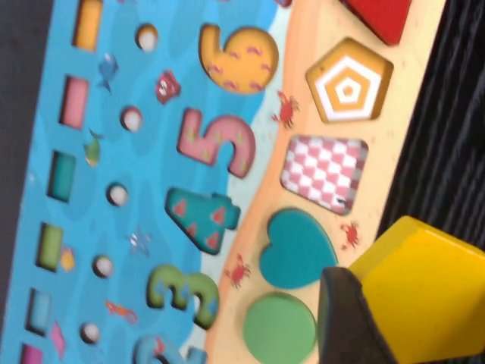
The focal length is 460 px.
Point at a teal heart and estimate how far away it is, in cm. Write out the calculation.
Pixel: (298, 250)
Endpoints: (270, 217), (311, 282)
Span in the image = sqrt((311 - 270)^2 + (282 - 217)^2) = 77 px
Real span: about 3.6 cm
Distance from the camera = focal length * real span / span in the image = 460 * 3.6 / 77 = 21.5 cm
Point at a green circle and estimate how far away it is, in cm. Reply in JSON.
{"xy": [279, 331], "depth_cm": 22.2}
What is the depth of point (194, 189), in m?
0.238
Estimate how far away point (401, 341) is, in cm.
11.4
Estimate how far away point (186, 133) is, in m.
0.236
